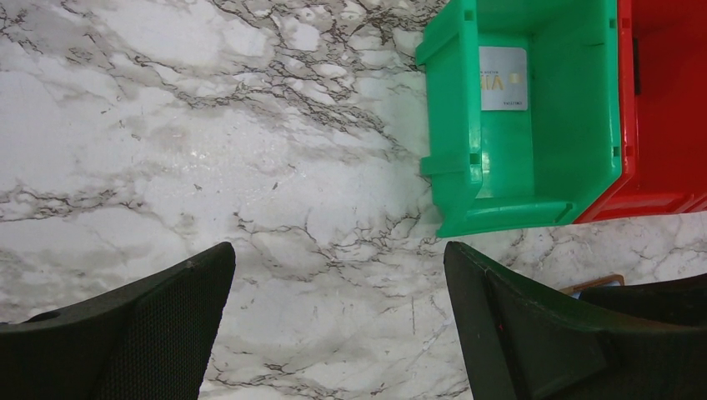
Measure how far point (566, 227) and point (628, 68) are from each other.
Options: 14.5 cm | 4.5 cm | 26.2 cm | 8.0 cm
14.5 cm
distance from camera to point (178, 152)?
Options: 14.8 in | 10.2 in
10.2 in
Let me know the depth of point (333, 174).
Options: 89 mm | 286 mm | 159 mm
286 mm
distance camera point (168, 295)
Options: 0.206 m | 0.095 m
0.095 m
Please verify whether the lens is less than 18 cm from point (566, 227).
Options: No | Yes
No
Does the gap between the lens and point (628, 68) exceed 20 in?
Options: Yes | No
No
